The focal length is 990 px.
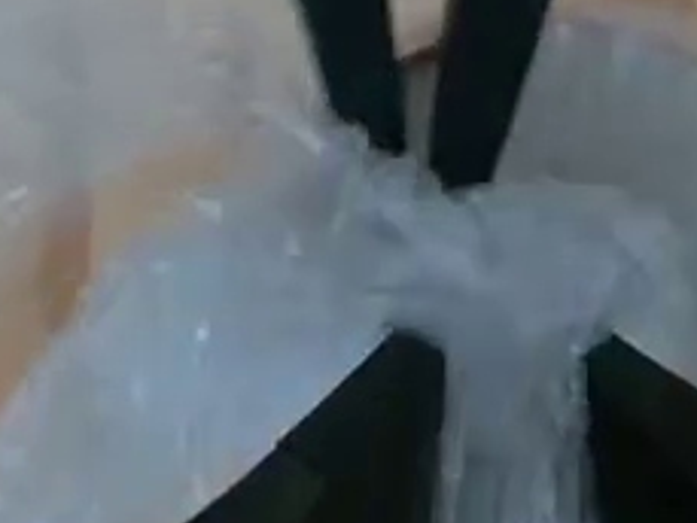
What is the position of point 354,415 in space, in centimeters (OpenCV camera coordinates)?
(0.1, 1.2, 7.8)

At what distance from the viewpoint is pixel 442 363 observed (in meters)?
0.097

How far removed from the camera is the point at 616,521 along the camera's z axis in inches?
3.26

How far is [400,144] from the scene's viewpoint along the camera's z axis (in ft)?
0.420

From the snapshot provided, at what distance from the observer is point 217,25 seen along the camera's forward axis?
0.280 metres

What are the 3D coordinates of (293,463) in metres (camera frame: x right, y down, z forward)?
(-0.004, 0.014, 0.070)

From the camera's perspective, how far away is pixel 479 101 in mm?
124

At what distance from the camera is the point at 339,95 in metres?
0.126

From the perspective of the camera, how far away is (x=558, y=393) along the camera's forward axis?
3.88 inches

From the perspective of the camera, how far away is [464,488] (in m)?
0.097

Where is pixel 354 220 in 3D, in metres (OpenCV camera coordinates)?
(0.001, -0.005, 0.123)

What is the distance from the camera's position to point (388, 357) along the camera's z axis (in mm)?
91
